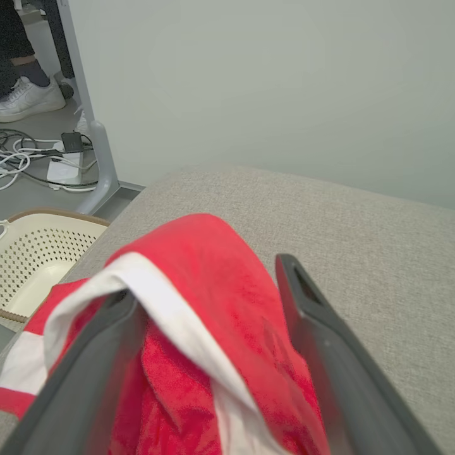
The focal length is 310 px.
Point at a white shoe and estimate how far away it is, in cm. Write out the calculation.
Pixel: (31, 100)
Opposite edges: (19, 79), (29, 115)
Size in the image = √((29 - 19)² + (115 - 79)²) = 37 px
Actual size ≈ 14.6 cm
Depth = focal length · actual size / size in the image = 310 · 14.6 / 37 = 122.3 cm
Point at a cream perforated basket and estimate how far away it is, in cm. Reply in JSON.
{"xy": [3, 280], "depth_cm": 60.1}
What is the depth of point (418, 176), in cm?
57.4
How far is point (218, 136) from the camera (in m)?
0.66
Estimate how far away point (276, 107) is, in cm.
57.7
